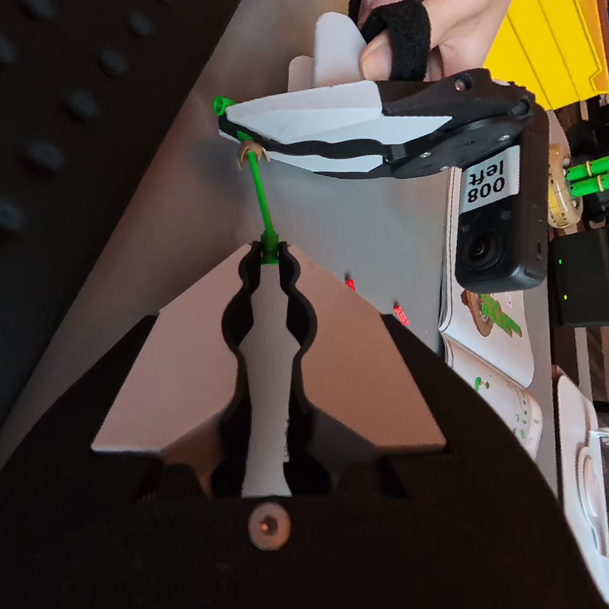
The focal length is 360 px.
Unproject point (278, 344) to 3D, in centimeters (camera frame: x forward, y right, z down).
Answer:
(17.6, -1.4, 1.8)

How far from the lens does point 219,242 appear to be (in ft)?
0.519

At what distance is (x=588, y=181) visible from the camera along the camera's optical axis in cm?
42.3

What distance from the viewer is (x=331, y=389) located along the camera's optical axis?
7.7cm

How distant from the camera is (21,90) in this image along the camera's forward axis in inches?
3.56

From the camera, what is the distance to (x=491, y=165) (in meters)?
0.217

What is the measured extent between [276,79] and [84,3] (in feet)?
0.360

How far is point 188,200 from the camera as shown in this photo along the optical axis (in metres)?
0.149

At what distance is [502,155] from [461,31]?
0.072 meters

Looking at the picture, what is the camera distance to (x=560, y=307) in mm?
526

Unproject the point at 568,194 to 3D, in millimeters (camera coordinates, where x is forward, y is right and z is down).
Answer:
(423, 295, -128)

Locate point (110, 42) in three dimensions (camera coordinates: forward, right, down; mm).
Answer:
(109, -67, -89)

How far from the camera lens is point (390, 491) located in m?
0.065

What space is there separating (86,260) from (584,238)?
2.009ft

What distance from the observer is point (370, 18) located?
0.156 meters
